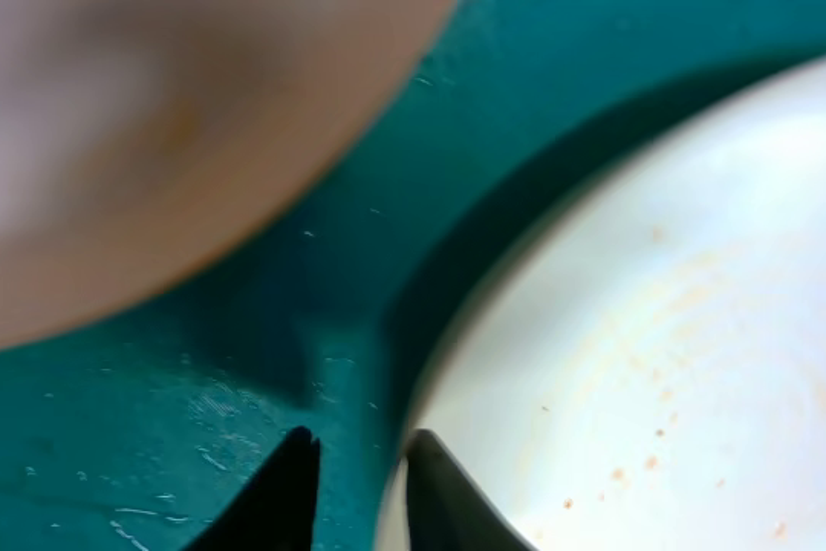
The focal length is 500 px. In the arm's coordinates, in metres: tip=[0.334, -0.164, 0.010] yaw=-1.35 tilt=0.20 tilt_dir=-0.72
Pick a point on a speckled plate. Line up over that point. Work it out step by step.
Speckled plate: pixel (632, 403)
Going straight down, the gripper lands at: (347, 406)
Offset right in the picture: about 0.068 m
Offset up in the picture: about -0.003 m
Picture right, in the arm's axes = (cos(yaw), sin(yaw)) = (cos(-1.35), sin(-1.35)) = (0.219, -0.976)
Picture up, in the arm's axes = (-sin(yaw), cos(yaw)) = (0.976, 0.219)
Move = offset right * picture right + offset up * picture up = 0.068 * (0.219, -0.976) + (-0.003) * (0.976, 0.219) = (0.012, -0.067) m
Target = tip + move = (0.334, -0.164) + (0.012, -0.067) = (0.346, -0.231) m
Distance to move = sqrt(0.012^2 + (-0.067)^2) = 0.068 m
Lined up to begin with (within 0.02 m)? 0.068 >= 0.02, so no
